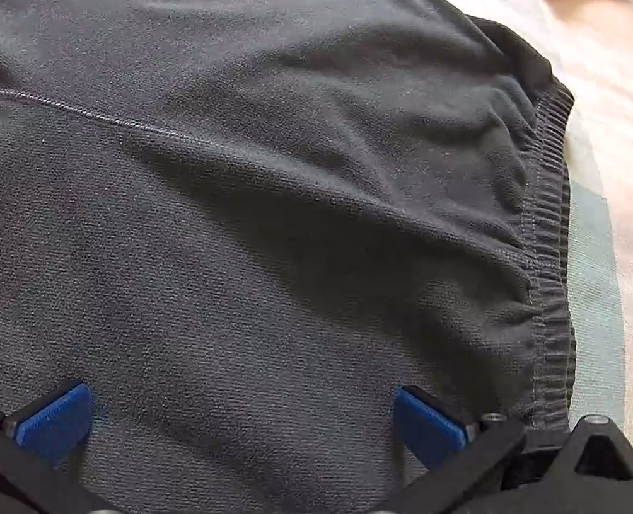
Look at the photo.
Report the depth value at the point at 252,479. In mm, please.
135 millimetres.
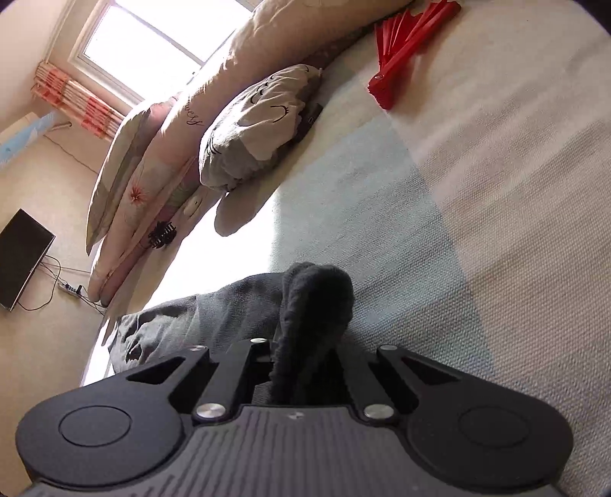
Report the depth value at the point at 539,231. In mm, please.
79 millimetres.
